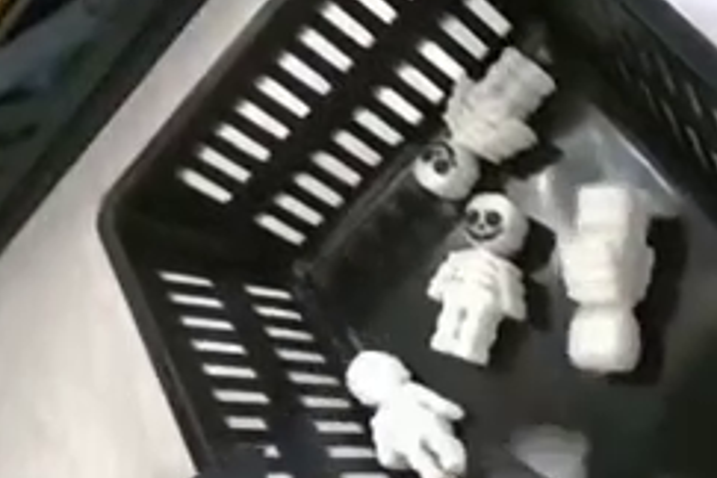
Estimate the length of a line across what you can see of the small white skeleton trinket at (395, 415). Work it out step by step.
Real size ≈ 3.3 cm
Opposite edges: (345, 377), (464, 469)
Apparent size = √((464 - 345)² + (469 - 377)²) = 150 px
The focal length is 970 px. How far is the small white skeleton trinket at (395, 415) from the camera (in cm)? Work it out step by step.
Depth = focal length × real size / apparent size = 970 × 3.3 / 150 = 21.3 cm
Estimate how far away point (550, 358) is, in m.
0.194
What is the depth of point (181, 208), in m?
0.220
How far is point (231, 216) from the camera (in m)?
0.226
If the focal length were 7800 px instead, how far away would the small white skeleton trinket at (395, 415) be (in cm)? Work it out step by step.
Depth = focal length × real size / apparent size = 7800 × 3.3 / 150 = 171.6 cm
